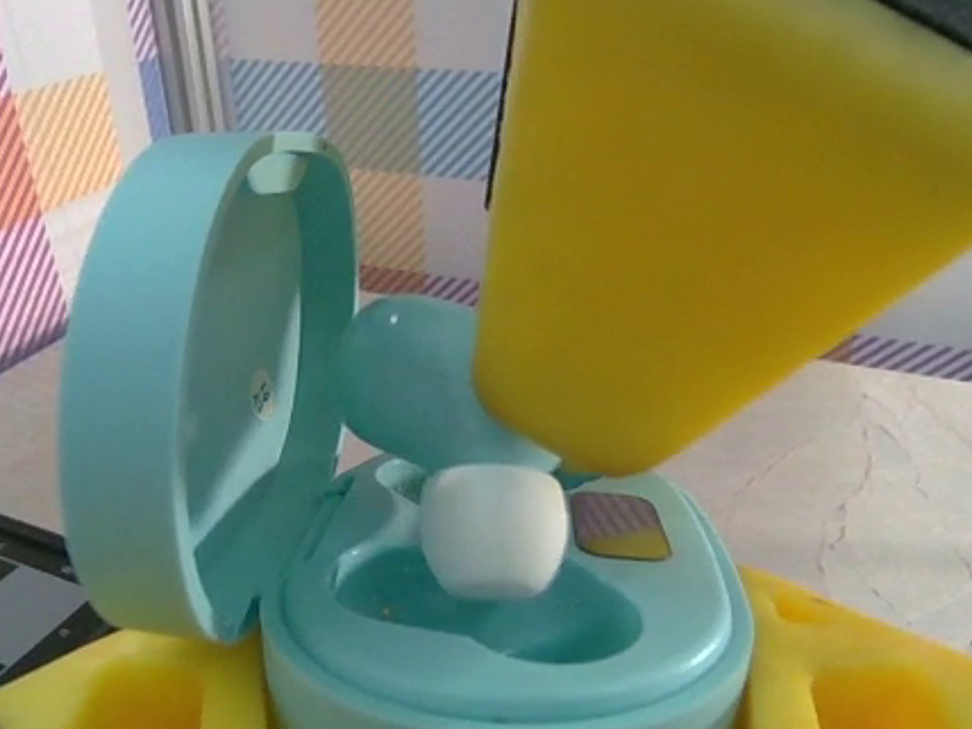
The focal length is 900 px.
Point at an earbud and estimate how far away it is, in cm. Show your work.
Position in the image: (493, 518)
Edges: (421, 531), (568, 531)
Apparent size = 568 - 421 = 147 px
Actual size ~ 1.1 cm
Distance = focal length * actual size / apparent size = 900 * 1.1 / 147 = 6.7 cm
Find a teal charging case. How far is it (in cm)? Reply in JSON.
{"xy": [573, 709], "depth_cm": 5.5}
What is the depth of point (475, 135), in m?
0.711
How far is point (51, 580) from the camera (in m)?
0.355
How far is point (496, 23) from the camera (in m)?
0.669
